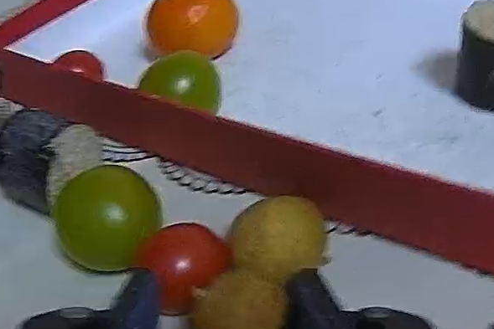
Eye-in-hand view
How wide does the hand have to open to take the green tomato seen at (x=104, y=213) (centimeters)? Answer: 3.0 centimetres
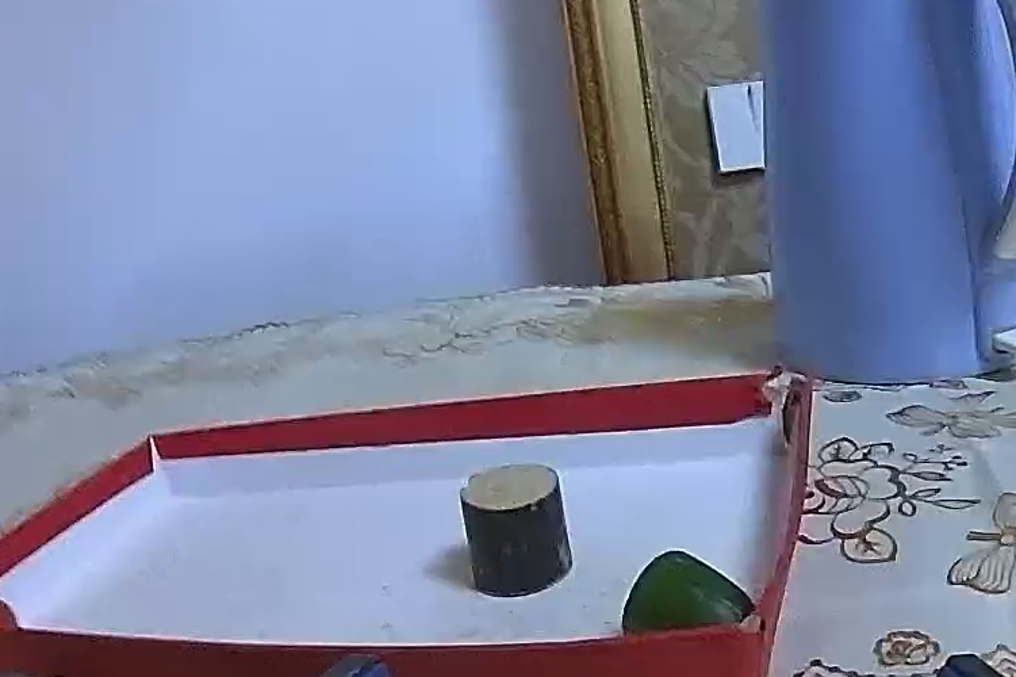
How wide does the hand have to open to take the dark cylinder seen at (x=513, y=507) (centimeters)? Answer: 3.4 centimetres
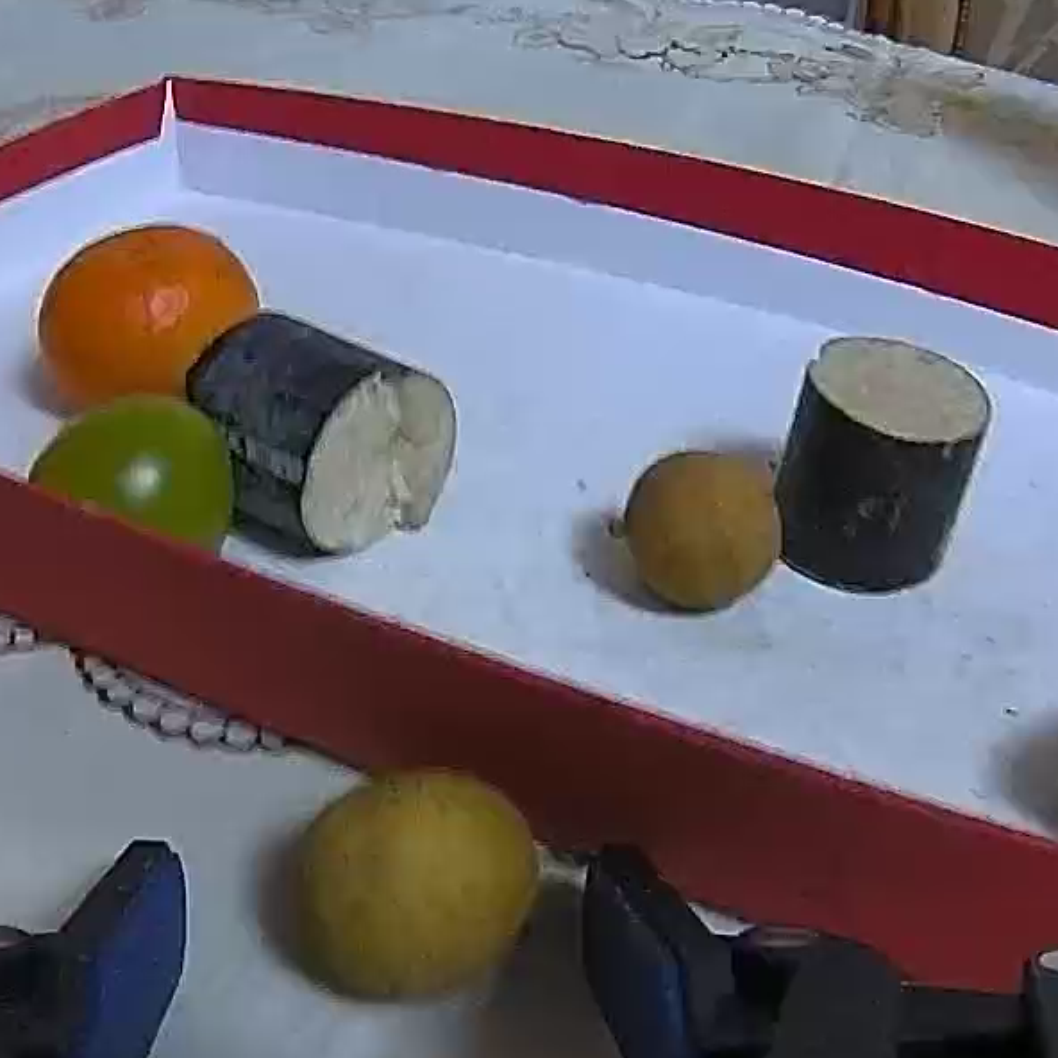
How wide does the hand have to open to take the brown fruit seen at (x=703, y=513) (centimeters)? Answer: 2.6 centimetres
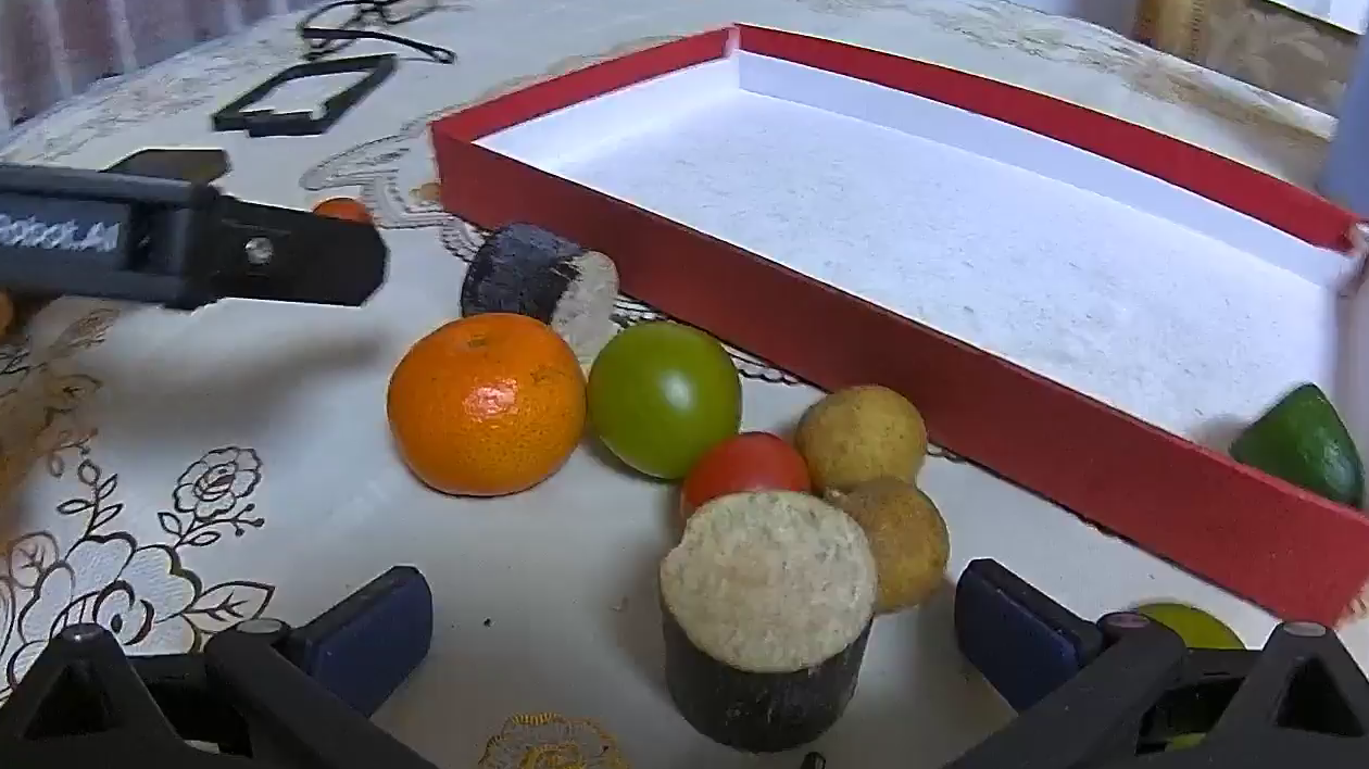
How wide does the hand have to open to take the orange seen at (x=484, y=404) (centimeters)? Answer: 4.4 centimetres
